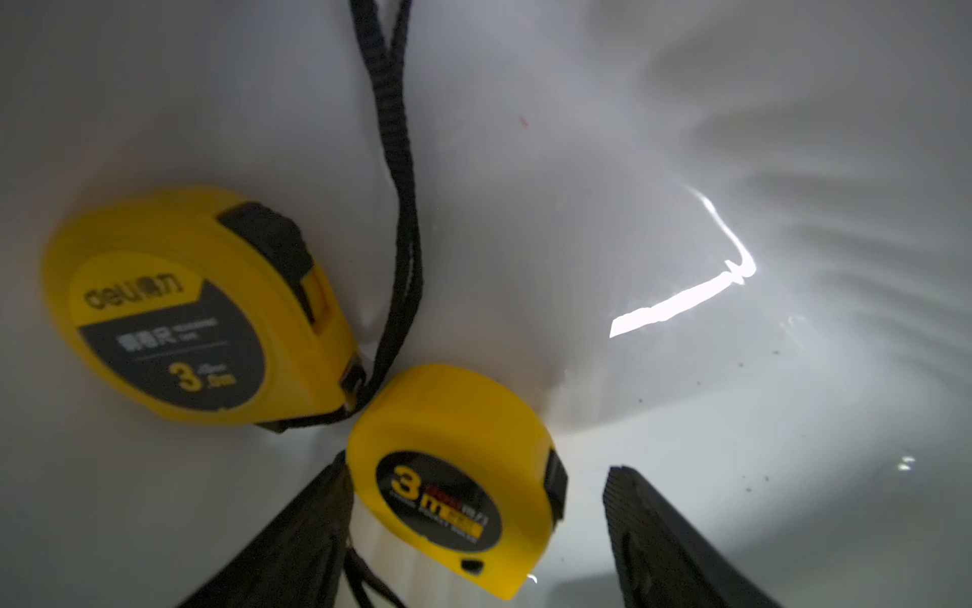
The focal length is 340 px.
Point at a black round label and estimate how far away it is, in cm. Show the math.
Pixel: (433, 497)
Endpoints: (378, 464), (499, 539)
Span in pixels = √((499 - 378)² + (539 - 464)²) = 142 px
Actual span ≈ 3.6 cm
Distance = focal length · actual span / span in pixels = 340 · 3.6 / 142 = 8.6 cm
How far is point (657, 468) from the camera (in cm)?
11.2
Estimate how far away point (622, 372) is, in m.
0.10
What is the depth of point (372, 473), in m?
0.09
